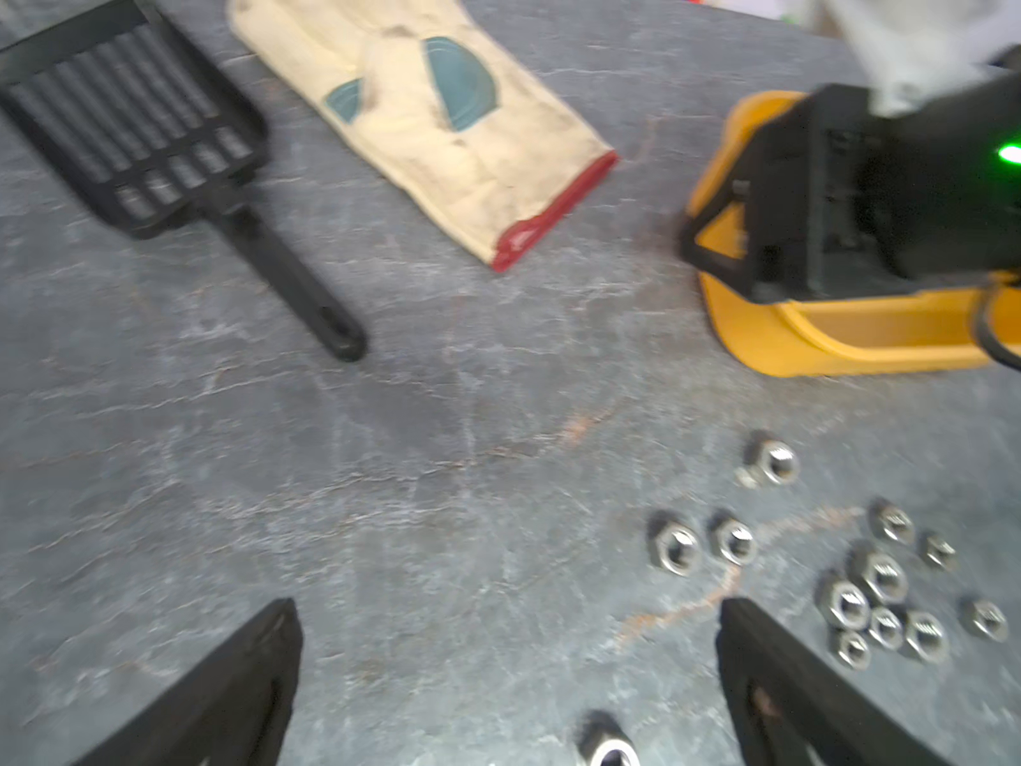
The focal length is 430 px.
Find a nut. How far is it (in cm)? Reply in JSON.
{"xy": [925, 634], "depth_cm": 24.2}
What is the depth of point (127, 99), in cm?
24.8
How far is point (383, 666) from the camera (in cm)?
20.2
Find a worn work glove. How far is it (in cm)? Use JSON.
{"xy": [431, 102], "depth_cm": 27.6}
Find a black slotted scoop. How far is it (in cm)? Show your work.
Pixel: (142, 126)
Edges: (139, 238), (262, 115)
Size in pixels = √((262 - 139)² + (238 - 115)²) = 174 px
Real size ≈ 9.4 cm
Depth = focal length · real size / size in pixels = 430 · 9.4 / 174 = 23.2 cm
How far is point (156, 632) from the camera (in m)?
0.191
